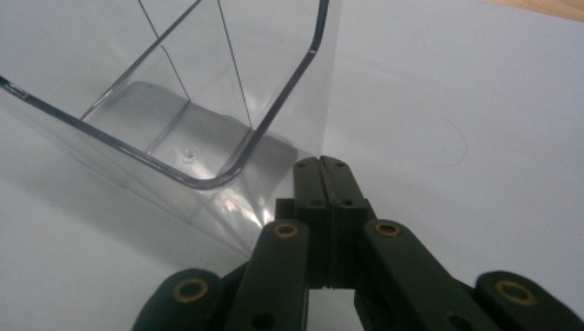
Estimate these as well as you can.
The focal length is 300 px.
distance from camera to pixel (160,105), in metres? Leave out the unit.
0.175
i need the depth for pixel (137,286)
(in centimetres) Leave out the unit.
13.1
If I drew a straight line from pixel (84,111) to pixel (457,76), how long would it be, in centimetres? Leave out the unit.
22.2
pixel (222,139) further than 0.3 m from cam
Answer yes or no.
no
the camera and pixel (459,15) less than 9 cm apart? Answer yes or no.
no
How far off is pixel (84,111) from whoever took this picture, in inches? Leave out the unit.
6.9
